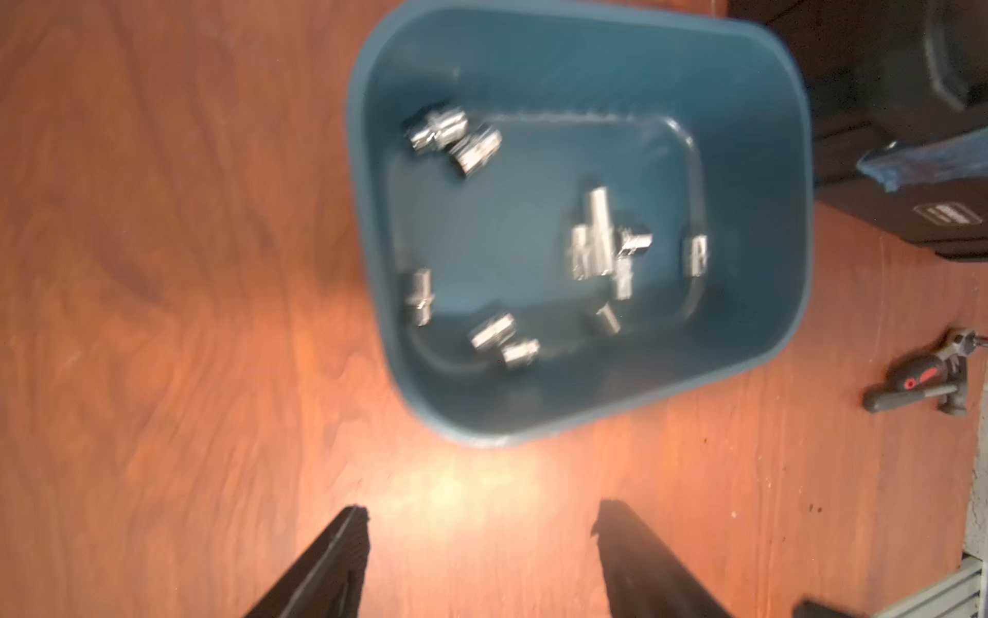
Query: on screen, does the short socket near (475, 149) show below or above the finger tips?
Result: above
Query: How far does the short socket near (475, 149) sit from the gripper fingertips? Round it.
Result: about 16 cm
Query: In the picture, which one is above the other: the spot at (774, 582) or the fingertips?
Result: the fingertips
